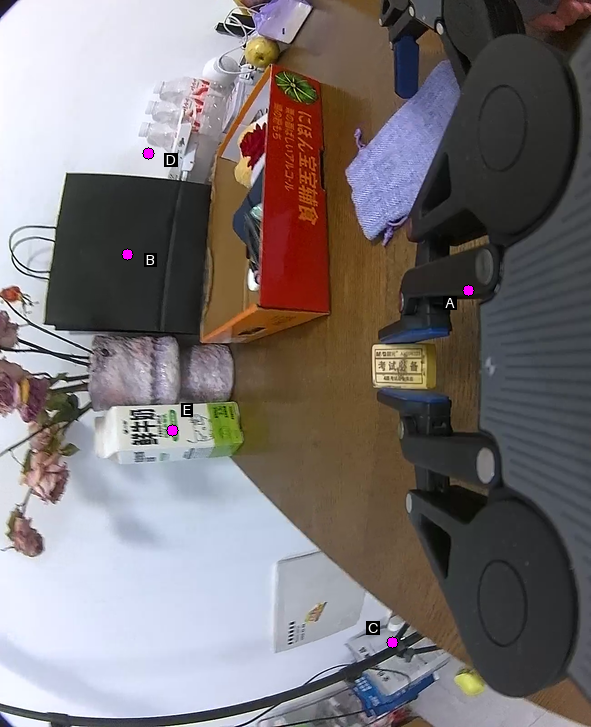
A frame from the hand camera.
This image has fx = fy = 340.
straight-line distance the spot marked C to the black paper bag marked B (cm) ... 88.4
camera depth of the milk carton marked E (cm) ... 47.1
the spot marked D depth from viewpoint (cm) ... 53.4
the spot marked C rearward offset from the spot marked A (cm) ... 45.0
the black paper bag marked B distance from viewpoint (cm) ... 45.6
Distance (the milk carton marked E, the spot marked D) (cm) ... 54.0
